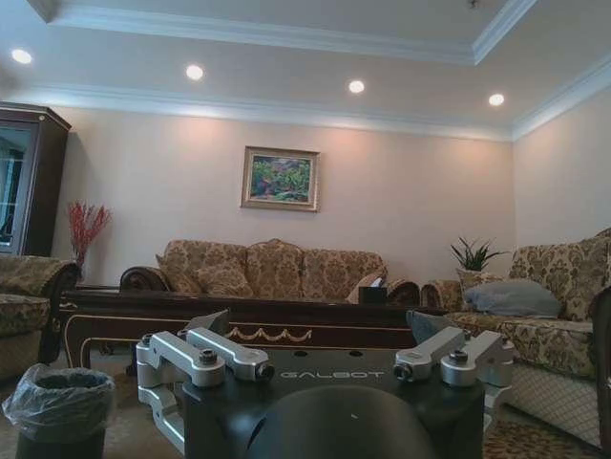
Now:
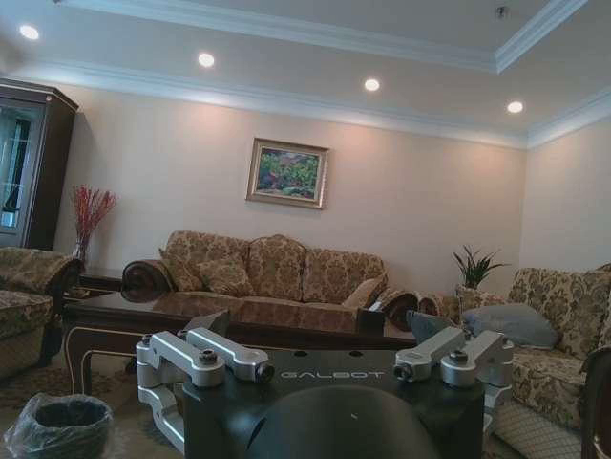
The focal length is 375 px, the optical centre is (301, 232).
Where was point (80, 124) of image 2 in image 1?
[73, 143]
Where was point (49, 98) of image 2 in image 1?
[42, 118]
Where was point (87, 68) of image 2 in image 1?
[79, 89]
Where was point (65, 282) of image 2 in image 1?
[62, 286]
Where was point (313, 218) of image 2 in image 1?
[308, 220]
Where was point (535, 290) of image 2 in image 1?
[534, 266]
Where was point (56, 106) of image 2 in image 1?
[49, 126]
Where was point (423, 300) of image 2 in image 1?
[424, 287]
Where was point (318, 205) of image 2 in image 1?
[312, 207]
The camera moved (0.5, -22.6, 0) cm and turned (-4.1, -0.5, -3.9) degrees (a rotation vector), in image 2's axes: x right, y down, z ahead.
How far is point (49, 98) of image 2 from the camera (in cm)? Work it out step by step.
Match in image 1: (42, 118)
Lens distortion: small
Corrected for the turn = (42, 118) rotated by (4.1, 0.5, 3.9) degrees = (49, 71)
Parallax in y = 71 - 98 = -27 px
Pixels from centre = 71 - 232 = -161 px
Depth = (focal length * move down - pixels from centre * move ahead) / parallax = (375 * (-22.6) - (-161) * 0) / (-27) = (-8475 - 0) / (-27) = -8475 / (-27) = 313.9 cm
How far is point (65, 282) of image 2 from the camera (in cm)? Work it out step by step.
Match in image 1: (62, 286)
Lens distortion: small
Corrected for the turn = (62, 286) rotated by (4.1, 0.5, 3.9) degrees = (66, 243)
Parallax in y = 243 - 282 = -39 px
Pixels from centre = 243 - 232 = 11 px
Depth = (focal length * move down - pixels from centre * move ahead) / parallax = (375 * (-22.6) - 11 * 0) / (-39) = (-8475 - 0) / (-39) = -8475 / (-39) = 217.3 cm
